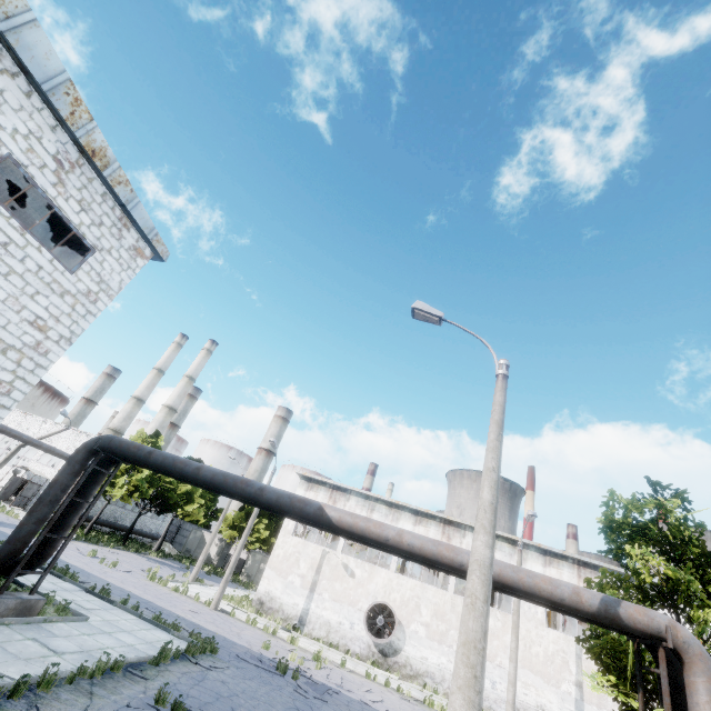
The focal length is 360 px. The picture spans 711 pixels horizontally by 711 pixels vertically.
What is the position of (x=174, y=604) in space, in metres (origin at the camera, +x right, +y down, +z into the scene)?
(-9.73, 13.44, 19.16)

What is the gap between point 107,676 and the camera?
912 centimetres

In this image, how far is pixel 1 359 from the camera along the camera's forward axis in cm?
898

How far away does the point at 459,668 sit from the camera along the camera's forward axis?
5.23m

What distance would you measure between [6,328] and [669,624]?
1676cm

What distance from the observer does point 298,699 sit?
41.0ft

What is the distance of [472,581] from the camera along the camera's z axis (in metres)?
5.80

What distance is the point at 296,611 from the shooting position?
2464 cm

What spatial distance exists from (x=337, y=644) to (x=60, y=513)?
19968 mm

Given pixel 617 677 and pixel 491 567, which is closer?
pixel 491 567

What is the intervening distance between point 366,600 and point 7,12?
30.7m

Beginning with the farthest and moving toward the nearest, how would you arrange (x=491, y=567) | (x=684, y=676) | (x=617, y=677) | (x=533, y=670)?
(x=533, y=670), (x=617, y=677), (x=684, y=676), (x=491, y=567)

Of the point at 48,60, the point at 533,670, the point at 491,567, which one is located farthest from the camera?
the point at 533,670

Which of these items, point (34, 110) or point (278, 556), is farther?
point (278, 556)

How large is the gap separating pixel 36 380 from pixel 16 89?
7.11 metres

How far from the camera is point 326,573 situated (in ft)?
84.4

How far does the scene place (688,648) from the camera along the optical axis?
7.29 meters

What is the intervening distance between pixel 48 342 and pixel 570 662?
30.9 meters

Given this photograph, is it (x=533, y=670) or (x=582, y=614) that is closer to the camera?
(x=582, y=614)

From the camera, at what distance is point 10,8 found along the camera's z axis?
773 centimetres

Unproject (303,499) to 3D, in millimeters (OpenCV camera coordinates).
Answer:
(-1453, 4047, 10000)

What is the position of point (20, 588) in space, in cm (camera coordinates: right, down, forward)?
(-1217, 846, 1292)

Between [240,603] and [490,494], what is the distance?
25.8 metres
